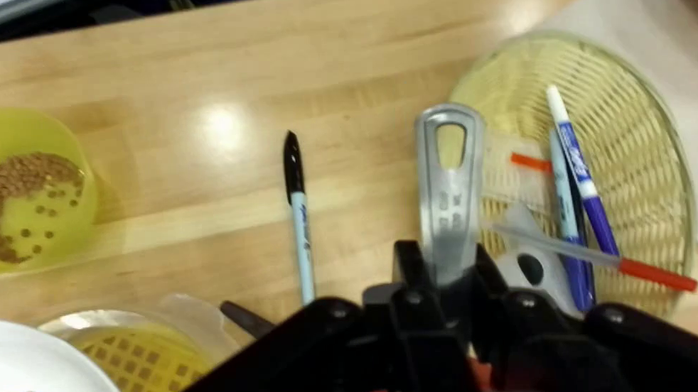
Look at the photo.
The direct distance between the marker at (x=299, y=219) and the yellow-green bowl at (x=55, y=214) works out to 18 cm.
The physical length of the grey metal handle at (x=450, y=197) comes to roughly 5 cm.
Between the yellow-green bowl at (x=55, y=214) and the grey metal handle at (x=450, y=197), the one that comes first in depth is the grey metal handle.
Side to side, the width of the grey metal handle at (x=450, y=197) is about 2 cm.
